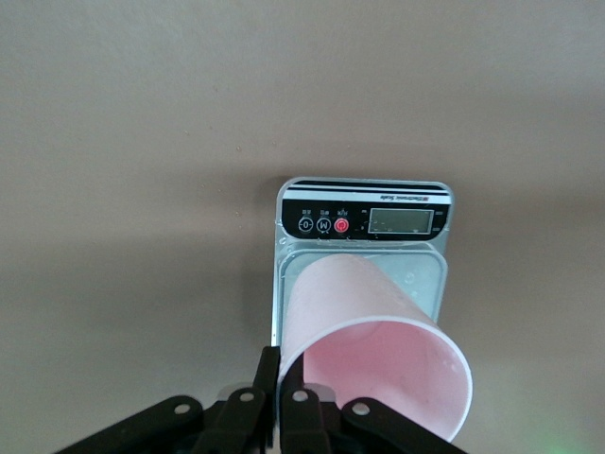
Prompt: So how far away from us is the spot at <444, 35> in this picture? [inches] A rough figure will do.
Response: 11in

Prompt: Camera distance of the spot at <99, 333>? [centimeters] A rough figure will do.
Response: 32cm

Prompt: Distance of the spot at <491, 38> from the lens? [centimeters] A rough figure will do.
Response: 28cm

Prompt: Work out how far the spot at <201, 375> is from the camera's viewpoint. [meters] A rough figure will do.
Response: 0.35m

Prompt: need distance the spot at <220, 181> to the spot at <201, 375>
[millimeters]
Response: 194mm

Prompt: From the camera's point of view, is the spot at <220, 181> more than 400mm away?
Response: no

